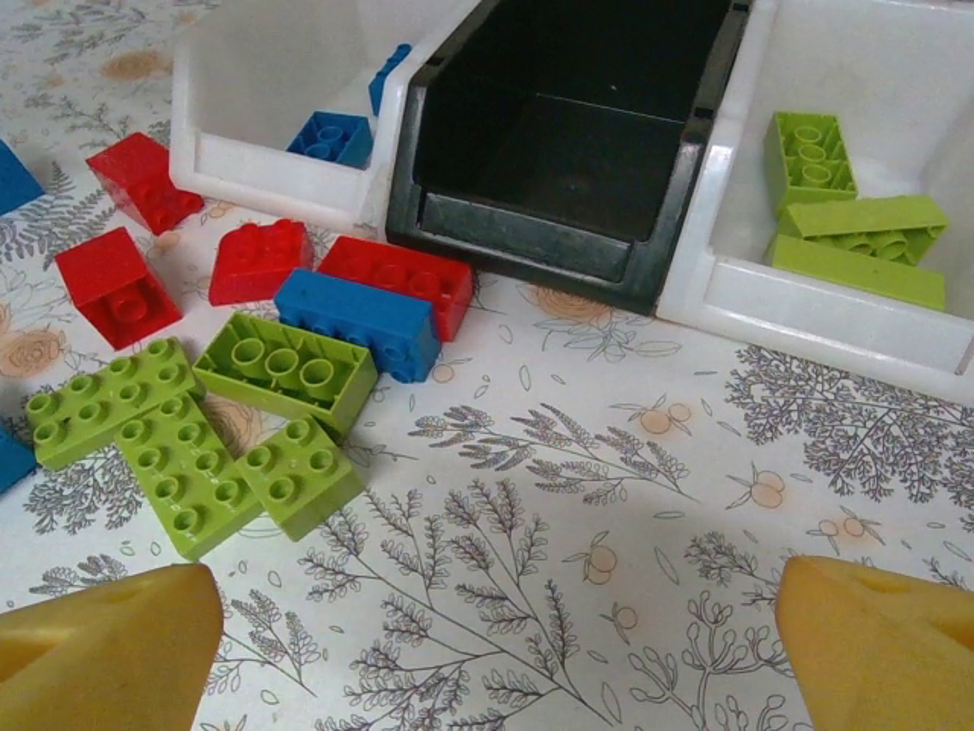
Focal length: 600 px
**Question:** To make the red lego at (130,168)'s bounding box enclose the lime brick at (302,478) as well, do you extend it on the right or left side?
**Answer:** right

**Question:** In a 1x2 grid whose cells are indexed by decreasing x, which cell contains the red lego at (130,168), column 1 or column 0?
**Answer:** column 1

